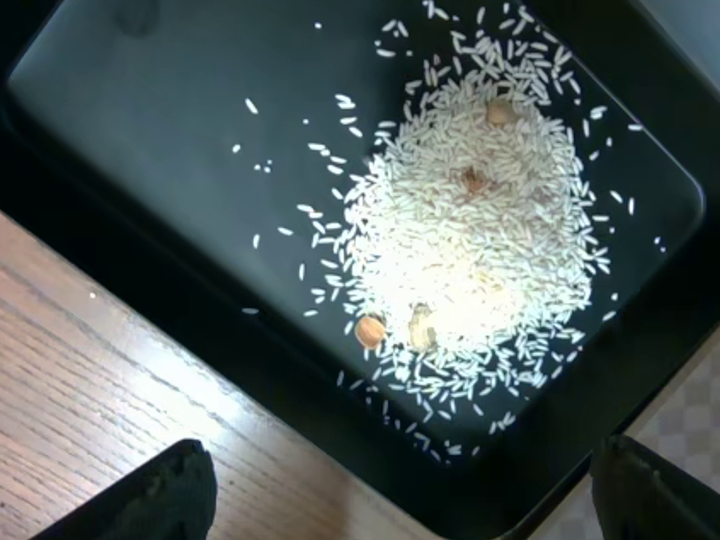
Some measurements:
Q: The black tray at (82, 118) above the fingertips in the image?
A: Yes.
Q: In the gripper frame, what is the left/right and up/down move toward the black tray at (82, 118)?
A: The offset is 12.3 centimetres left and 3.2 centimetres up.
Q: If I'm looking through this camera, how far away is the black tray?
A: Its depth is about 21.3 centimetres.
